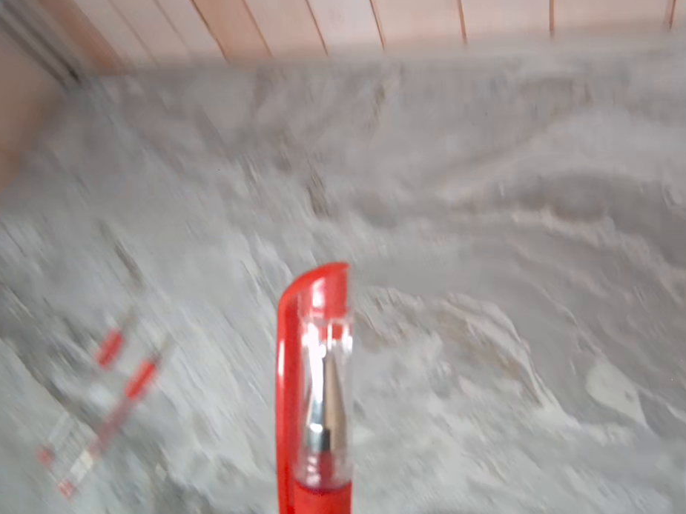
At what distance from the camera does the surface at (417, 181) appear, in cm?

37.3 centimeters.

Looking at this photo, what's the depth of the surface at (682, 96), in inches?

12.7 inches.

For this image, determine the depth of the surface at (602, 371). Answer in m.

0.266 meters.

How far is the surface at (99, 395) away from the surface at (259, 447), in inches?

6.5 inches.

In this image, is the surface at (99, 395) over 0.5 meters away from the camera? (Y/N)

N.

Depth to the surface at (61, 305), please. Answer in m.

0.469 meters.

